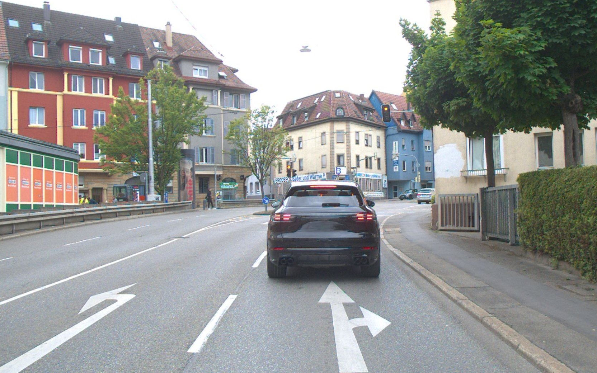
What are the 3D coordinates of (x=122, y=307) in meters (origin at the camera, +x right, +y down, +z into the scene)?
(-2.32, 1.51, 7.72)

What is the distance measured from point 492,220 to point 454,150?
18.9 ft

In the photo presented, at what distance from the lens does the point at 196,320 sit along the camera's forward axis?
6.85 metres

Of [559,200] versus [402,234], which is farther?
[402,234]

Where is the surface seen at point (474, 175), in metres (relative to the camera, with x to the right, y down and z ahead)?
(5.63, -0.34, 18.37)

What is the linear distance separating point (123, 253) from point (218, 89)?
2211 inches

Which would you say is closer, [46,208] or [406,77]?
[406,77]

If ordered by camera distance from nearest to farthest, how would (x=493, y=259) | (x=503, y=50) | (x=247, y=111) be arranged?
1. (x=503, y=50)
2. (x=493, y=259)
3. (x=247, y=111)

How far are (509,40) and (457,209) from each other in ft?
36.0

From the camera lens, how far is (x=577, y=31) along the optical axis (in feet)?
27.8

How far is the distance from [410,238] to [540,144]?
479 centimetres

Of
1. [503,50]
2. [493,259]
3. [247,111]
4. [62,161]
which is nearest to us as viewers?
[503,50]

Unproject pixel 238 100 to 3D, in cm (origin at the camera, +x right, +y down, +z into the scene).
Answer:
(-736, -1009, 7194)

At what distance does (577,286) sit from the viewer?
7.93 m

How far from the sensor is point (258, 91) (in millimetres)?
72484

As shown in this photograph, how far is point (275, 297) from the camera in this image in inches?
332

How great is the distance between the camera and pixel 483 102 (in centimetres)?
1021

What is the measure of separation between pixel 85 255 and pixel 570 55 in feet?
38.8

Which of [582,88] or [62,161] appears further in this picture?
[62,161]

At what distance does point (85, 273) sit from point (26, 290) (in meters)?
1.92

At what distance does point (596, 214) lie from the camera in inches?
311

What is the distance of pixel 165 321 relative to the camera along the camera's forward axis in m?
6.88

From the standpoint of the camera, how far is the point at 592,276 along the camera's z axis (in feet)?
27.1
